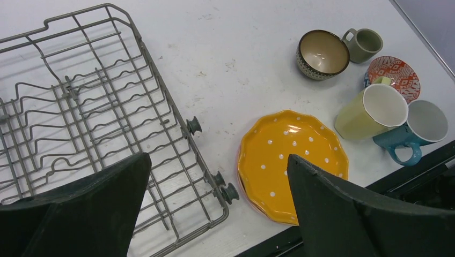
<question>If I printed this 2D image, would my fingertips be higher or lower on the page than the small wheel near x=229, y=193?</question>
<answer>higher</answer>
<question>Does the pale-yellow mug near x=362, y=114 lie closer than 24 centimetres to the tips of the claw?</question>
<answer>no</answer>
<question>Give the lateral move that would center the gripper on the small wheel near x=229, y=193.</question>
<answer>1.0 centimetres to the right</answer>
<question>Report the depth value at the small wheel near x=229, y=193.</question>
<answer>about 34.3 centimetres</answer>
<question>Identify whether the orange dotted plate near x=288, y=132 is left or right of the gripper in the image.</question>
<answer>right</answer>
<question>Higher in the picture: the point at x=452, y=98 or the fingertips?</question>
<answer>the point at x=452, y=98</answer>
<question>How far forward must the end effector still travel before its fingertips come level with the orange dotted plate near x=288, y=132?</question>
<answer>about 18.7 centimetres</answer>
